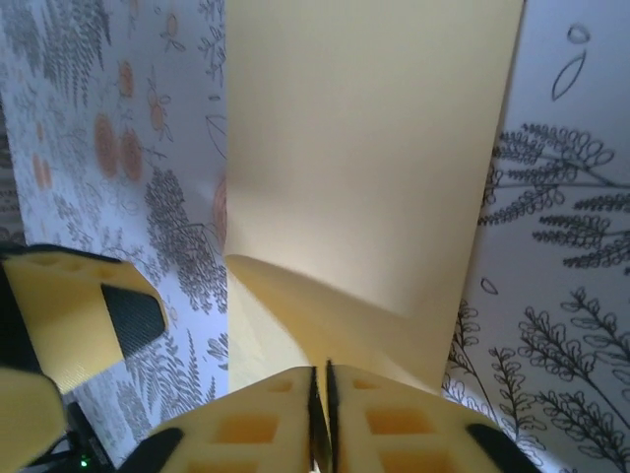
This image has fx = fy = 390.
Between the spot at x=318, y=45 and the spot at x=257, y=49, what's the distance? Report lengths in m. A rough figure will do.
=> approx 0.03 m
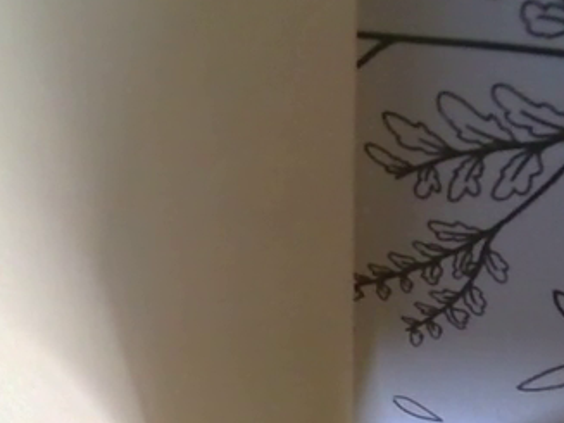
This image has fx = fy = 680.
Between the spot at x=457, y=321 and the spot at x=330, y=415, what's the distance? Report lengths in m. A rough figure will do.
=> approx 0.02 m
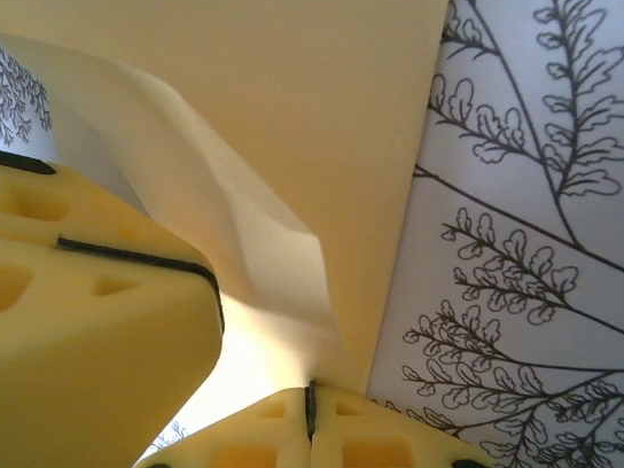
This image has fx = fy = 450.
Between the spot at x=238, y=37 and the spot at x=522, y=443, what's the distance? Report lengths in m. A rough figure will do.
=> approx 0.08 m
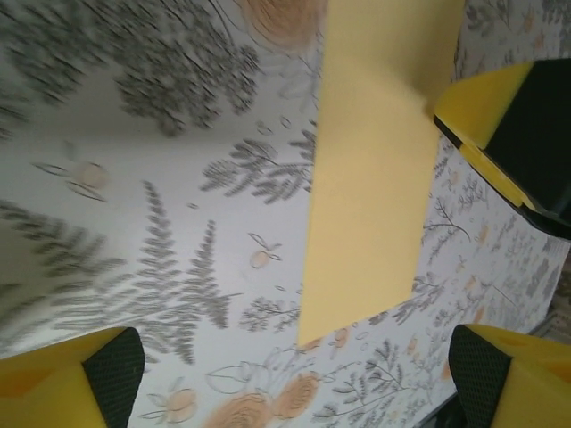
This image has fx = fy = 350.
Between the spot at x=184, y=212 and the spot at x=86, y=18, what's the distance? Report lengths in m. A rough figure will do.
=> approx 0.06 m
